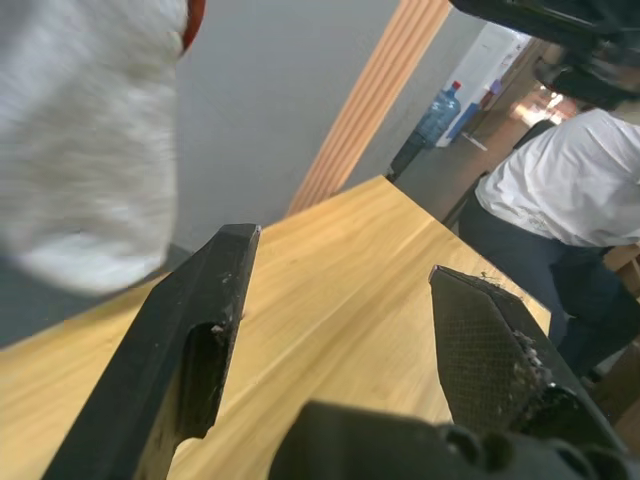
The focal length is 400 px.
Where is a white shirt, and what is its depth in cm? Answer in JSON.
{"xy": [567, 187], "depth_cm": 89.6}
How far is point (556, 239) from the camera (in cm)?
94.6
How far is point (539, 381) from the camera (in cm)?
6.0
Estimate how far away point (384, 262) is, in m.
0.405
